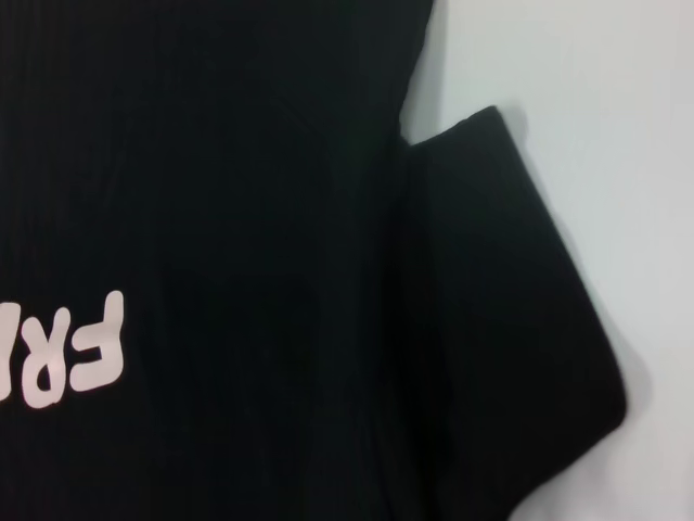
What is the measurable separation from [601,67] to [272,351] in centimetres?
17.2

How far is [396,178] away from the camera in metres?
0.27

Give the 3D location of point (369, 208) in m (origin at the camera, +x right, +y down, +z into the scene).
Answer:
(0.006, -0.022, 0.275)

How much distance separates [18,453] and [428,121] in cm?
25.9

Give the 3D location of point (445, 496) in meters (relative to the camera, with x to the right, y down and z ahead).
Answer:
(0.033, 0.084, 0.237)

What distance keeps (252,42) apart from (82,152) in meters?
0.12

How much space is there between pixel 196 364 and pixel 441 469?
121mm

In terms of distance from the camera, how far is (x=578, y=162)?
24.5 centimetres

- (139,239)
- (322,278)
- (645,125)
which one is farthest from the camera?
(139,239)

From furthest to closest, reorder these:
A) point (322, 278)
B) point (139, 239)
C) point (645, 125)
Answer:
point (139, 239) > point (322, 278) > point (645, 125)

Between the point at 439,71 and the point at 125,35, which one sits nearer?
the point at 439,71

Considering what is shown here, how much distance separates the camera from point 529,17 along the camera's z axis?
0.27m

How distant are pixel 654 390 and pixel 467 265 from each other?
0.08 meters

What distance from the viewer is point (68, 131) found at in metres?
0.38

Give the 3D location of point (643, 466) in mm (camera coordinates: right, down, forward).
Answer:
(92, 65, 210)

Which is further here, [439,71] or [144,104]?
[144,104]

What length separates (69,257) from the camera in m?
0.35

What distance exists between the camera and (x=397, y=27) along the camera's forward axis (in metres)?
0.29

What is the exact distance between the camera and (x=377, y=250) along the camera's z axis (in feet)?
0.88

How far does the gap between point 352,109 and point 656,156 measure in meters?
0.13

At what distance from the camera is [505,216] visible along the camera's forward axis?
9.89 inches

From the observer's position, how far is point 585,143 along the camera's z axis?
9.67 inches

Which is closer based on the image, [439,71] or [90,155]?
[439,71]
